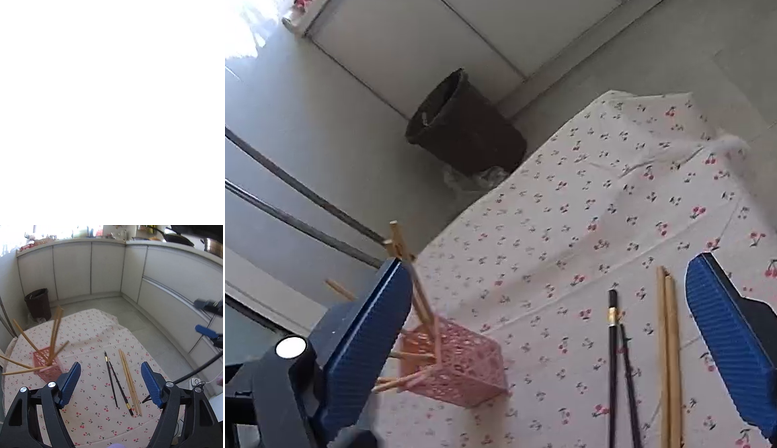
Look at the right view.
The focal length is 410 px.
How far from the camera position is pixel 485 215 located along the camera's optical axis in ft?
2.19

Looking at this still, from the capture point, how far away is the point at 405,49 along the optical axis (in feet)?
3.94

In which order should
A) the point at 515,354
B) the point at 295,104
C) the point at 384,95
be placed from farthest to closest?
the point at 384,95, the point at 295,104, the point at 515,354

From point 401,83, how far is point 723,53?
0.99 meters

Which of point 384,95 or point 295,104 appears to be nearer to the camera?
point 295,104

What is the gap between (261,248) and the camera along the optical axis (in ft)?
2.50

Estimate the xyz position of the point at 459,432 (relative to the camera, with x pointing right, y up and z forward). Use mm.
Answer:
(-57, -262, 471)

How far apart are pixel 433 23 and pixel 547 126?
475 mm

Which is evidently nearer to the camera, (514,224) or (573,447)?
(573,447)

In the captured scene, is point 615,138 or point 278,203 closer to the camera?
point 615,138

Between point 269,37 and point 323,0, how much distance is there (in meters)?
0.20

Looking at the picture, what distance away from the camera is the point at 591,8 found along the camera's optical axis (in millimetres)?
1104

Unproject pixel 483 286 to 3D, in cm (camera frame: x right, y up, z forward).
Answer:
(-2.6, -8.8, 57.0)

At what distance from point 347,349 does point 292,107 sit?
1123mm

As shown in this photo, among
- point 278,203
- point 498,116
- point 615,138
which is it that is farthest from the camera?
point 498,116

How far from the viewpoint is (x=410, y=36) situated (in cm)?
117.1

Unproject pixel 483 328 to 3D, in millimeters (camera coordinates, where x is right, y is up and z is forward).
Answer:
(-24, -139, 542)

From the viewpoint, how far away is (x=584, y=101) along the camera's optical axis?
1144 millimetres

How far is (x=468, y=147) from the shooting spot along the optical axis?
113.9cm

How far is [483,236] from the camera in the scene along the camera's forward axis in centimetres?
64.3

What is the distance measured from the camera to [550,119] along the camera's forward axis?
1.23 m

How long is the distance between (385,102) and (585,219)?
107.0 cm
